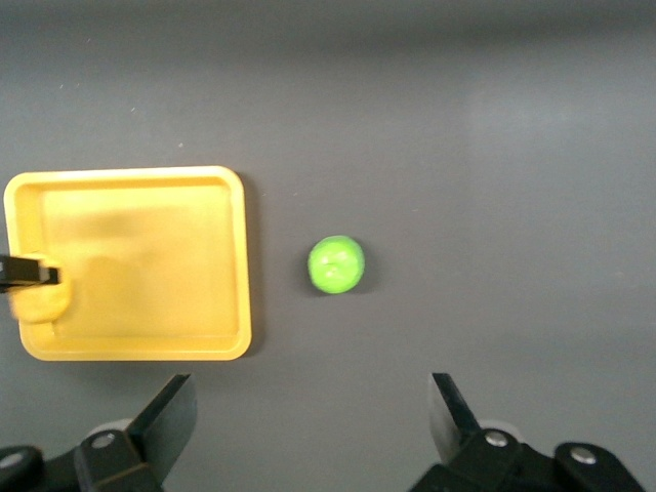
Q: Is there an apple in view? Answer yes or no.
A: yes
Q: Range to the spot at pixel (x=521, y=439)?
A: 0.566 meters
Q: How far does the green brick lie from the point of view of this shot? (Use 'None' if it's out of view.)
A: None
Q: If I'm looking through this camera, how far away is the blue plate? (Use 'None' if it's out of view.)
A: None
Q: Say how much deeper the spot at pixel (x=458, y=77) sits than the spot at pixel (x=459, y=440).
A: 0.405 meters
